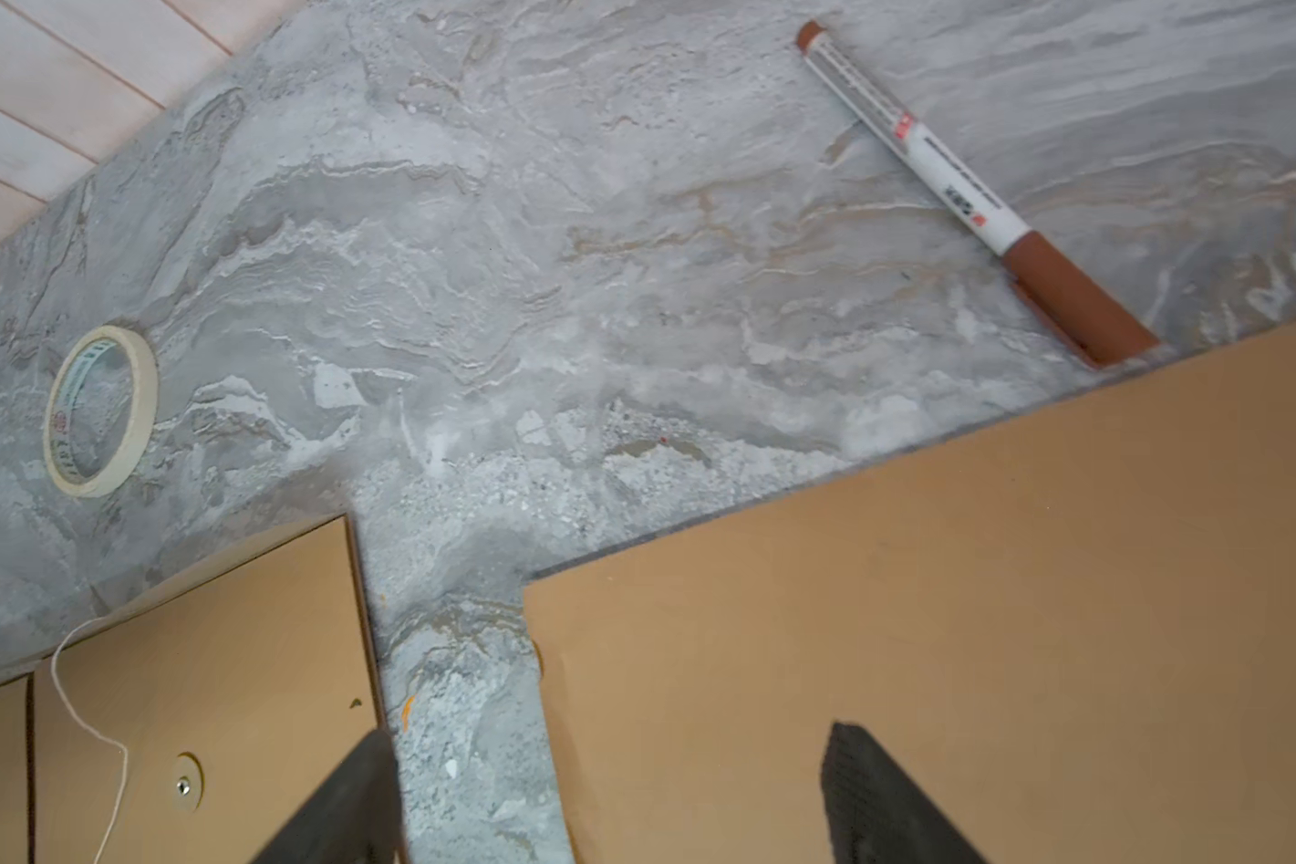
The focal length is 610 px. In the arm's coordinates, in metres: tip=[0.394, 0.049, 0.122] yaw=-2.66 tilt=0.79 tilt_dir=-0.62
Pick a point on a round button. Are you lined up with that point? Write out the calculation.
Round button: pixel (186, 786)
Where the gripper would land if lowered vertically: (765, 665)
Error right in the picture ≈ -0.268 m
Error up in the picture ≈ -0.068 m
Picture right, in the arm's axes = (cos(yaw), sin(yaw)) = (cos(-2.66), sin(-2.66)) = (-0.886, -0.463)
Picture up, in the arm's axes = (-sin(yaw), cos(yaw)) = (0.463, -0.886)
Move = error right · picture right + error up · picture up = -0.268 · (-0.886, -0.463) + (-0.068) · (0.463, -0.886) = (0.206, 0.184) m
Goal = tip + move = (0.394, 0.049) + (0.206, 0.184) = (0.600, 0.233) m
Length of the move = √(0.206² + 0.184²) = 0.276 m
Lined up (within 0.02 m)? 0.276 ≥ 0.02, so no
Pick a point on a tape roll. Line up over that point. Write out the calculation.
Tape roll: pixel (101, 412)
Where the gripper would land if lowered vertically: (765, 665)
Error right in the picture ≈ -0.389 m
Error up in the picture ≈ 0.108 m
Picture right, in the arm's axes = (cos(yaw), sin(yaw)) = (cos(-2.66), sin(-2.66)) = (-0.886, -0.463)
Picture up, in the arm's axes = (-sin(yaw), cos(yaw)) = (0.463, -0.886)
Move = error right · picture right + error up · picture up = -0.389 · (-0.886, -0.463) + 0.108 · (0.463, -0.886) = (0.395, 0.084) m
Goal = tip + move = (0.394, 0.049) + (0.395, 0.084) = (0.789, 0.133) m
Length of the move = √(0.395² + 0.084²) = 0.404 m
Already lined up (within 0.02 m)? 0.404 ≥ 0.02, so no
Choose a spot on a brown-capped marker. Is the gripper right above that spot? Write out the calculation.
Brown-capped marker: pixel (952, 188)
Where the gripper would land if lowered vertically: (765, 665)
Error right in the picture ≈ 0.065 m
Error up in the picture ≈ 0.135 m
Picture right, in the arm's axes = (cos(yaw), sin(yaw)) = (cos(-2.66), sin(-2.66)) = (-0.886, -0.463)
Picture up, in the arm's axes = (-sin(yaw), cos(yaw)) = (0.463, -0.886)
Move = error right · picture right + error up · picture up = 0.065 · (-0.886, -0.463) + 0.135 · (0.463, -0.886) = (0.005, -0.150) m
Goal = tip + move = (0.394, 0.049) + (0.005, -0.150) = (0.399, -0.101) m
Length of the move = √(0.005² + (-0.150)²) = 0.150 m
Lined up (within 0.02 m)? 0.150 ≥ 0.02, so no
